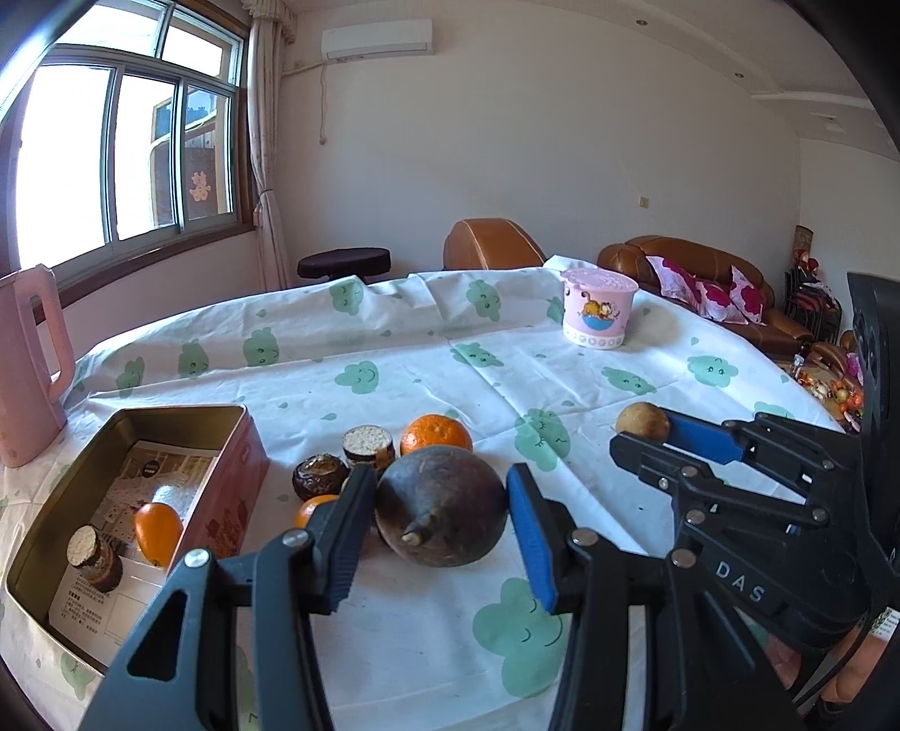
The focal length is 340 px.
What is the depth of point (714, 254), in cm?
208.6
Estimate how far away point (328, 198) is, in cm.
210.8
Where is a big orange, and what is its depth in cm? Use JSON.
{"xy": [429, 430], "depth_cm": 21.0}
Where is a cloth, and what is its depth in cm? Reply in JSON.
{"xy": [420, 648], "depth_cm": 12.1}
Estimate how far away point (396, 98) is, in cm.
177.3
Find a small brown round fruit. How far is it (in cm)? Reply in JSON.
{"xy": [442, 504], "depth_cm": 10.1}
